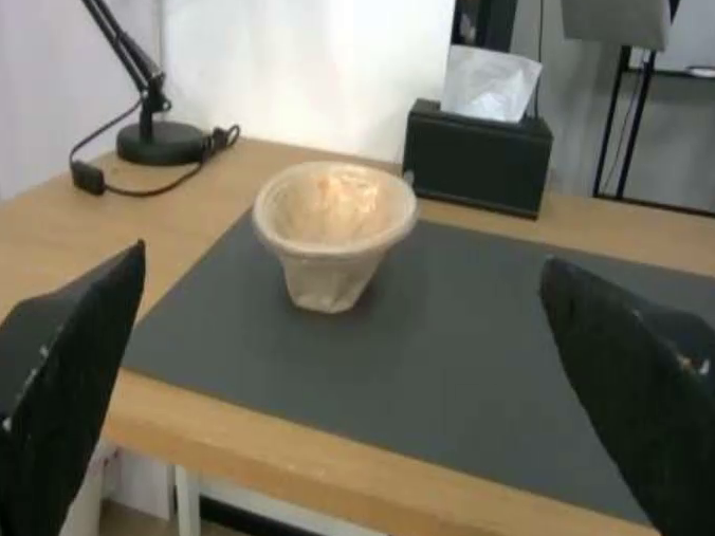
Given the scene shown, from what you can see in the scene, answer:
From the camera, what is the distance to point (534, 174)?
736 mm

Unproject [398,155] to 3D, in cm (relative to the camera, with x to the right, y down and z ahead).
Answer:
(6.9, -14.8, 92.3)

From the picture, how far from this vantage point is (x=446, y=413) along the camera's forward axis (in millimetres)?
387

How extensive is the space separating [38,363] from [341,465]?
27.4 cm

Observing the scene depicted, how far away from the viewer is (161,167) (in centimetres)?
75.4

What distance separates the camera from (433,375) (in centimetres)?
42.3

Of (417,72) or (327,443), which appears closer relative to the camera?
(327,443)

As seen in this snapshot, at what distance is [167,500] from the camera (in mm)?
1281

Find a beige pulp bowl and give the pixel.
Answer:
[335, 234]

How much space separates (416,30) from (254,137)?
318 mm

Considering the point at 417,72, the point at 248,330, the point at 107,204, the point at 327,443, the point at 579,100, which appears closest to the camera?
the point at 327,443

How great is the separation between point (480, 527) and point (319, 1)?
742 mm

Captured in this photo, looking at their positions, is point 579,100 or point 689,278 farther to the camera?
point 579,100

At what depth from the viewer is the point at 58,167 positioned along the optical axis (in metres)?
1.019

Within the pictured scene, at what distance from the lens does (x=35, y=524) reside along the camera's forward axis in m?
0.078

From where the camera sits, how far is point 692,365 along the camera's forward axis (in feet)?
0.289

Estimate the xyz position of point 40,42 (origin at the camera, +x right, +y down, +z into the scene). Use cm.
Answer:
(-62.6, -33.6, 95.4)

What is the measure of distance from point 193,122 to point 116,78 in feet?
0.527
